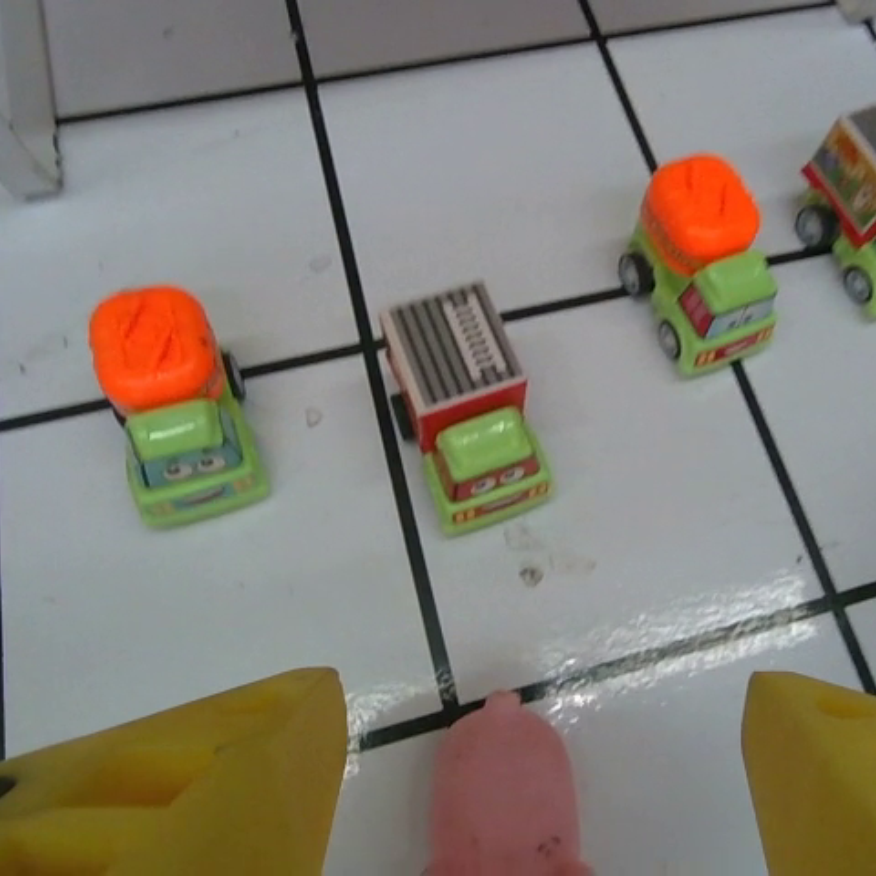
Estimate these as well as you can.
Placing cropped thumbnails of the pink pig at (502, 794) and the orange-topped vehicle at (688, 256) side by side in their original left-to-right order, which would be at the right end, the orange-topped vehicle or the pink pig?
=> the orange-topped vehicle
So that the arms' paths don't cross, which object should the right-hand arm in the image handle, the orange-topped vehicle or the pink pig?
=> the orange-topped vehicle
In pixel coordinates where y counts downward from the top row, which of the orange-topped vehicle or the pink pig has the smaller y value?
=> the orange-topped vehicle
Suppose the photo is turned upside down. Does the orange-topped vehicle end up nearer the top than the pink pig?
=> no
